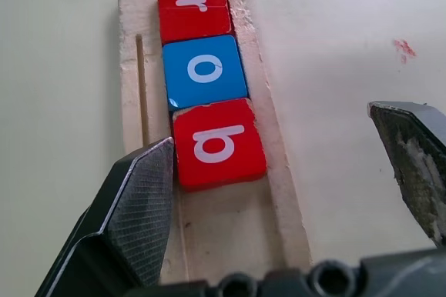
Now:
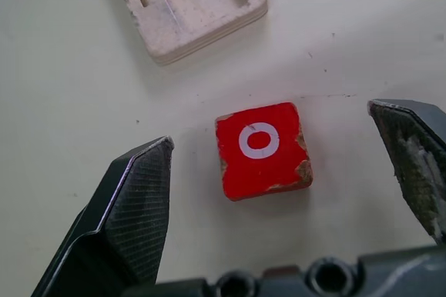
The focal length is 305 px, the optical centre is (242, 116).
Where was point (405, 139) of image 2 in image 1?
on the gripper
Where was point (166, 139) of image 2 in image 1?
on the gripper
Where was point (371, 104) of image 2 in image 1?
on the gripper
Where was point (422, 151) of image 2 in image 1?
on the gripper
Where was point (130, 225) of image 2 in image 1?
on the gripper
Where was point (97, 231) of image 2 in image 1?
on the gripper
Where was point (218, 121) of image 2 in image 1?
moved
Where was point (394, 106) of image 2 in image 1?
on the gripper
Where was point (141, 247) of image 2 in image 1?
on the gripper
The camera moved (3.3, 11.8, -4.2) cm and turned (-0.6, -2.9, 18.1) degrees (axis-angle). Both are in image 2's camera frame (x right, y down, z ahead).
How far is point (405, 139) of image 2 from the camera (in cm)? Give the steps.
Match in image 1: it moves with the camera, so can't triangulate
Estimated depth ≈ 8.0 cm
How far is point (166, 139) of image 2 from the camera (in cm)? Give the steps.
Match in image 1: it moves with the camera, so can't triangulate
Estimated depth ≈ 9.9 cm
